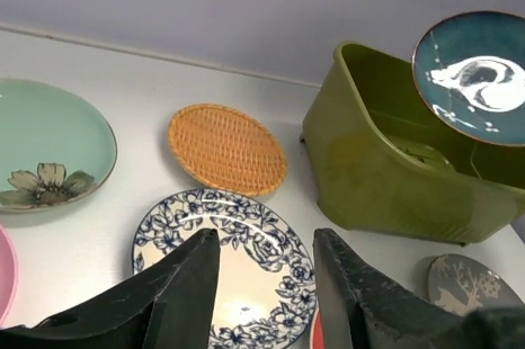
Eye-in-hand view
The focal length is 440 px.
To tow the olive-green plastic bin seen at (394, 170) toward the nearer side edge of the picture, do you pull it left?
no

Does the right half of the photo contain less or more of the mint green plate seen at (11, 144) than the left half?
less

